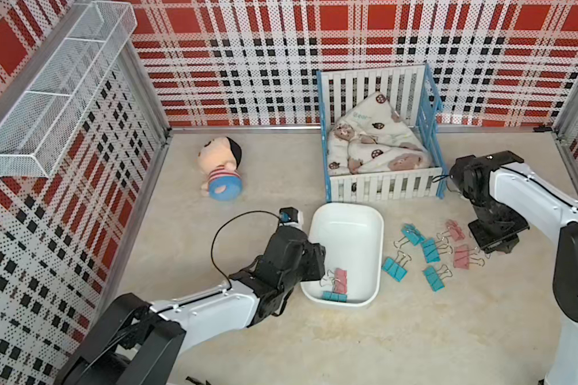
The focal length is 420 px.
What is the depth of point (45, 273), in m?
0.793
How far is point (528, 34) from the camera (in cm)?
104.8
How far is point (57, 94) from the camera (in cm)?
76.7
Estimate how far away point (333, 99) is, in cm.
113.6
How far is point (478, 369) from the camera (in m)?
0.823
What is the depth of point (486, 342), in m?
0.855
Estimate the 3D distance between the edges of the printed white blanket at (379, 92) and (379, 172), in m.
0.227
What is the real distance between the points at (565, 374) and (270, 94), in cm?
95.1
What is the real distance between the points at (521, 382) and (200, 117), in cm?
106.2
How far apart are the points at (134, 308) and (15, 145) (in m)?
0.408
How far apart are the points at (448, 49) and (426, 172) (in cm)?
33.6
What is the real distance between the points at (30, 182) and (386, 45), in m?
0.820
